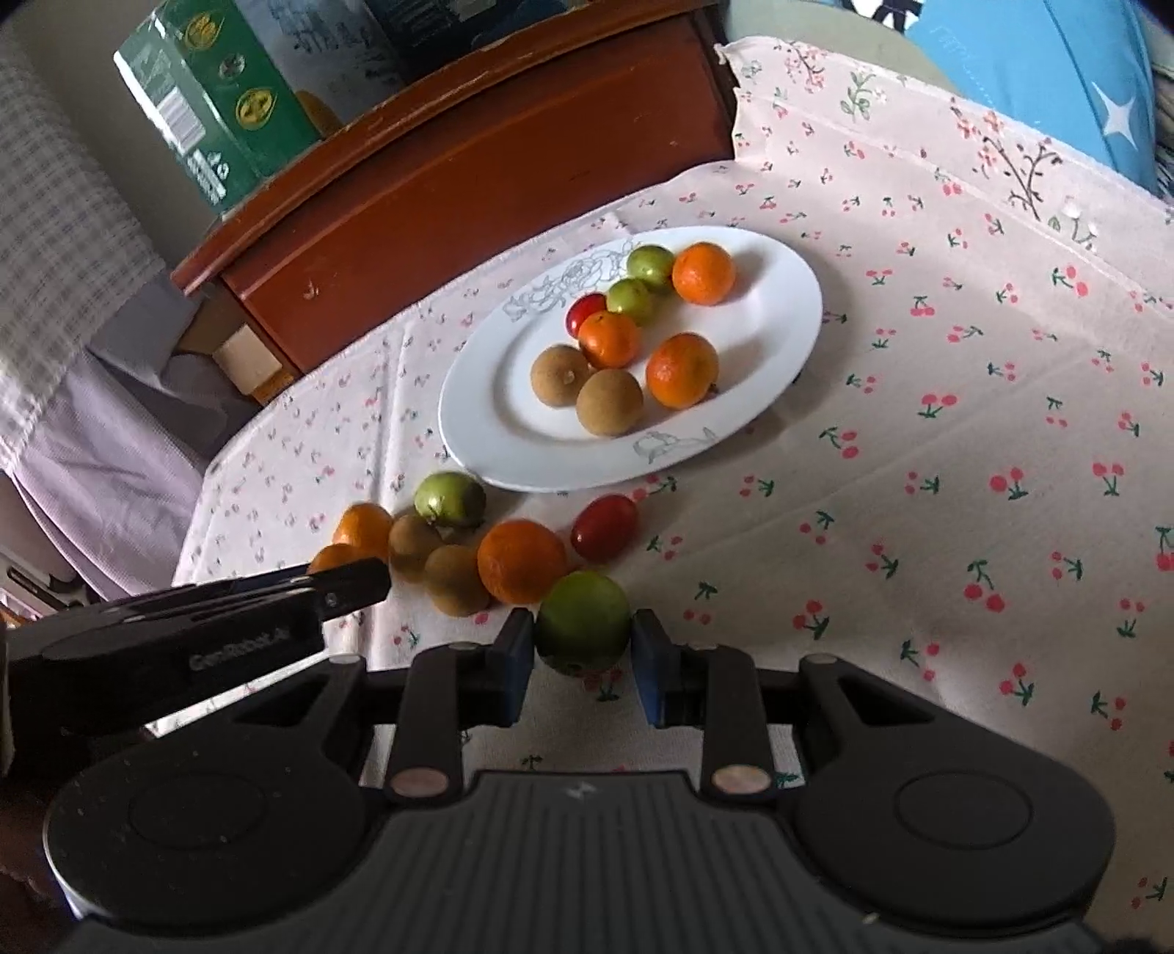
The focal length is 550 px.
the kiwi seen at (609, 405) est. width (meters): 0.028
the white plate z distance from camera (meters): 0.263
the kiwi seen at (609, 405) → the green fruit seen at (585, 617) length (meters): 0.108
